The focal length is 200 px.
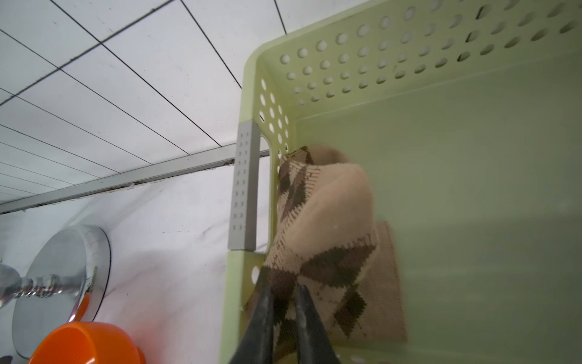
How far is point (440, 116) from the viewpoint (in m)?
0.17

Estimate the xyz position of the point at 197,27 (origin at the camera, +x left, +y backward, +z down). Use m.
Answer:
(0.063, -0.149, -0.106)

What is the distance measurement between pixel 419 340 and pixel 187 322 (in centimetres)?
19.5

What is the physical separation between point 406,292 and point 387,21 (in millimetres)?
175

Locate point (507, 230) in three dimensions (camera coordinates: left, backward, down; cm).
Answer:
(-14.8, -13.4, 3.0)

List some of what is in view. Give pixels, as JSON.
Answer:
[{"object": "tan argyle sock", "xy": [328, 221]}]

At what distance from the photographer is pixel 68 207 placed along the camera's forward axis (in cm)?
34.6

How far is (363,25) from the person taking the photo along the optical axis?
141 mm

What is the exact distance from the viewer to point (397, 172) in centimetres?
17.0

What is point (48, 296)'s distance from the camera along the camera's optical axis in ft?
0.82

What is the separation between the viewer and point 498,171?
0.15 metres

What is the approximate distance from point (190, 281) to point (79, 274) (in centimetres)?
15.9

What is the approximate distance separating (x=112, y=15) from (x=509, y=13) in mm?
266

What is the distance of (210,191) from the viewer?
242mm

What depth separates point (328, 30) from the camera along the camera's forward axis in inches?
5.63

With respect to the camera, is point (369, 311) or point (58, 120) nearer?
point (369, 311)

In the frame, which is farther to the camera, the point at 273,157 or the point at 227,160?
the point at 227,160

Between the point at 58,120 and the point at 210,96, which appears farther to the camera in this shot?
the point at 58,120
